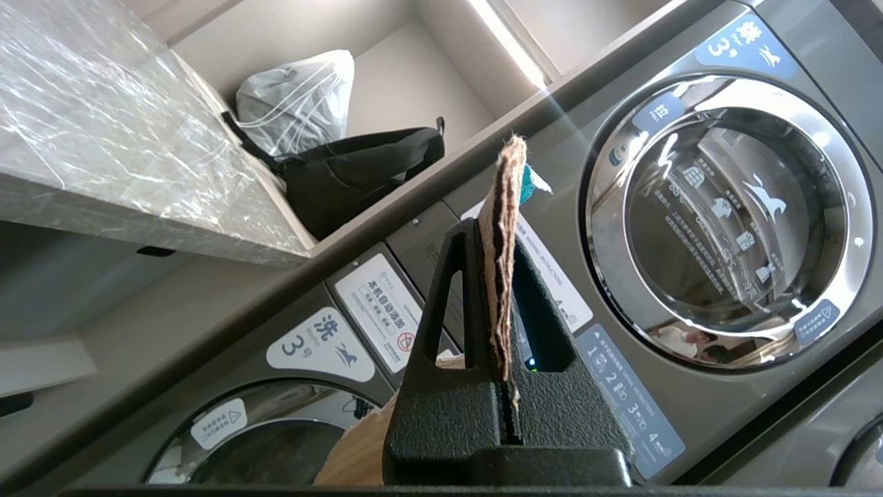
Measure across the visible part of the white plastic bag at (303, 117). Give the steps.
Real span ~ 19.9 cm
Endpoints: (288, 63), (312, 148)
Span in pixels = sqrt((312 - 288)**2 + (148 - 63)**2) = 88 px
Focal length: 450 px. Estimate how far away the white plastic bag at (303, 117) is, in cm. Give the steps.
Distance from the camera = focal length * real span / span in pixels = 450 * 19.9 / 88 = 101.8 cm
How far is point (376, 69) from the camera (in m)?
1.09
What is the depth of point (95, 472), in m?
0.78
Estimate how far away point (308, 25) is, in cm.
102.1
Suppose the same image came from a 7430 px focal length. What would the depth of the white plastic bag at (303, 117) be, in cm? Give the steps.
Distance from the camera = focal length * real span / span in pixels = 7430 * 19.9 / 88 = 1680.2 cm
